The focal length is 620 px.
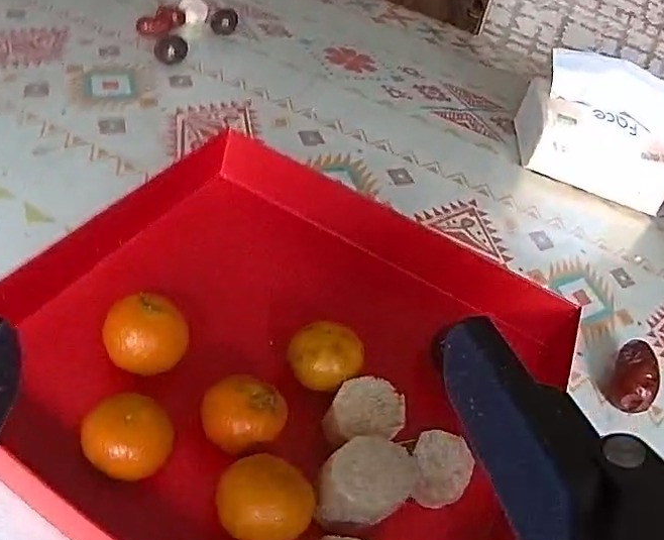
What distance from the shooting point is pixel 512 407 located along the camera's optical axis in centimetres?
9.0

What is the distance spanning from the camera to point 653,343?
15.05 inches

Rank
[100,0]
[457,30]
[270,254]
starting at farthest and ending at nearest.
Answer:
[457,30], [100,0], [270,254]

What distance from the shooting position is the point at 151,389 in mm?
259

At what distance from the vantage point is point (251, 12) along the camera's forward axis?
596mm

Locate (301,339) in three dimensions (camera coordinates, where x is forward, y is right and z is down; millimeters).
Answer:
(272, -13, 31)

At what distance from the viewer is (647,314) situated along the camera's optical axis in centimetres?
40.3

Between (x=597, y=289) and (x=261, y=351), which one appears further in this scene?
(x=597, y=289)

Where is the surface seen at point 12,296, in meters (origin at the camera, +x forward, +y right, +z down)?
(0.242, -0.135, 0.015)

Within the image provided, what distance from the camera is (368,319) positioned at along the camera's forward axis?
328mm

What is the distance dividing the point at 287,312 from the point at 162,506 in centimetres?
12.3

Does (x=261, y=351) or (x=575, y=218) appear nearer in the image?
(x=261, y=351)

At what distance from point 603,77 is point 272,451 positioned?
40.6 cm

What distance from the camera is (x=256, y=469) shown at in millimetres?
215

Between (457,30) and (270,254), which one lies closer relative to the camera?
(270,254)

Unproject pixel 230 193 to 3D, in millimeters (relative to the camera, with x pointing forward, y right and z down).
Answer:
(369, -61, -46)

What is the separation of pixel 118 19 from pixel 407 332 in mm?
394

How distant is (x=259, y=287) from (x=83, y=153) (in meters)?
0.15

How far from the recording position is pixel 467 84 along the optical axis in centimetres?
60.8

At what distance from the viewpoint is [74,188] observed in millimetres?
337

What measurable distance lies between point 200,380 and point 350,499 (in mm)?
91

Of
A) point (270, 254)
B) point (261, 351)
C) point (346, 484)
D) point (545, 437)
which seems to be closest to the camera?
point (545, 437)

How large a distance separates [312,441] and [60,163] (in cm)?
22.5
